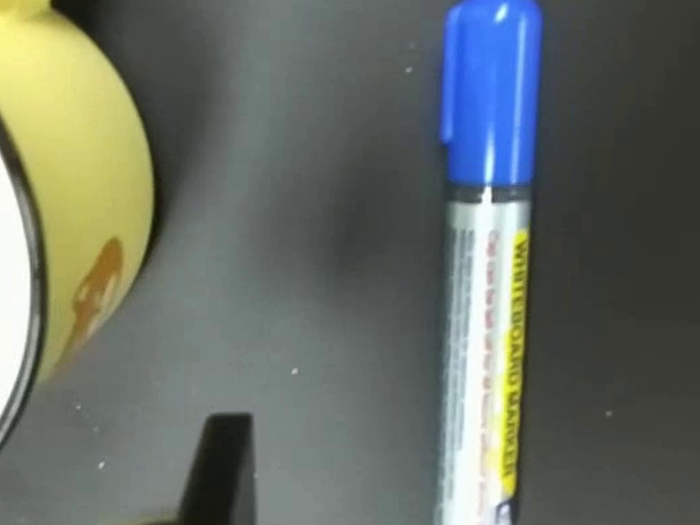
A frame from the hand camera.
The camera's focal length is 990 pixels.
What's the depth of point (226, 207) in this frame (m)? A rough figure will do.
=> Approximately 0.22m
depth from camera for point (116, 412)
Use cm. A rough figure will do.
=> Approximately 24cm
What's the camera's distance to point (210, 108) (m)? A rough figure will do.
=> Approximately 0.22m
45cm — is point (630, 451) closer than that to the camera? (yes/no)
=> Yes
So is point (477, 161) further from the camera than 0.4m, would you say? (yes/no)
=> No
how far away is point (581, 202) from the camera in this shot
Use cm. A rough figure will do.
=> Approximately 22cm
